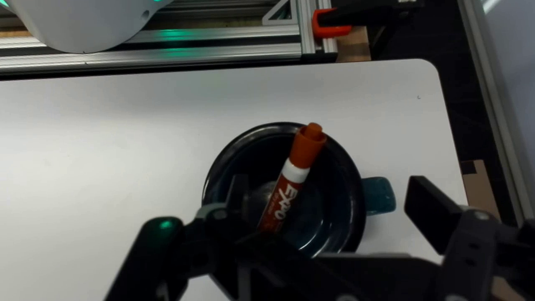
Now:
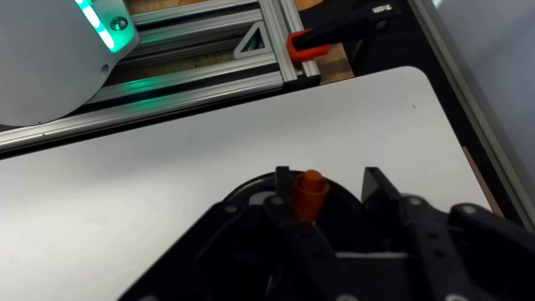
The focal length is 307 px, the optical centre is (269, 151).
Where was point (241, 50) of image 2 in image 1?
[269, 18]
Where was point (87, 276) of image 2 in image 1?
[105, 187]
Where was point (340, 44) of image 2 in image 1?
[364, 28]
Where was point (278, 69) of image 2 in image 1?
[299, 41]
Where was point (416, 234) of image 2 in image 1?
on the gripper
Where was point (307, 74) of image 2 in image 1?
[325, 50]
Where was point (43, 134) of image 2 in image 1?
[85, 63]
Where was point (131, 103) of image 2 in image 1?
[164, 49]
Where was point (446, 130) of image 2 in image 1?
[443, 125]
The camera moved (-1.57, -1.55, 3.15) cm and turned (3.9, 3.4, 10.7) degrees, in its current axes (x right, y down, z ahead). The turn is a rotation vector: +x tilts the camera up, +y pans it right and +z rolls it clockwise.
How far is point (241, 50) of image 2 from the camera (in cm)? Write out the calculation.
Match in image 1: (269, 18)
Lens distortion: small
Without the rotation = (269, 18) rotated by (-3.9, -3.4, -10.7) degrees = (229, 45)
Shift in x = 229 − 241 = -12 px
Pixels from centre = 229 − 269 = -40 px
Depth = (focal length × move right − pixels from centre × move ahead) ÷ shift = (307 × (-1.57) − (-40) × 3.15) ÷ (-12) = (-481.99 − (-126)) ÷ (-12) = -355.99 ÷ (-12) = 29.7 cm
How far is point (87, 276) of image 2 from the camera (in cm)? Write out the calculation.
Match in image 1: (105, 187)
Lens distortion: small
Without the rotation = (105, 187) rotated by (-3.9, -3.4, -10.7) degrees = (90, 243)
Shift in y = 243 − 276 = -33 px
Pixels from centre = 243 − 151 = 92 px
Depth = (focal length × move down − pixels from centre × move ahead) ÷ shift = (307 × (-1.55) − 92 × 3.15) ÷ (-33) = (-475.85 − 289.8) ÷ (-33) = -765.65 ÷ (-33) = 23.2 cm
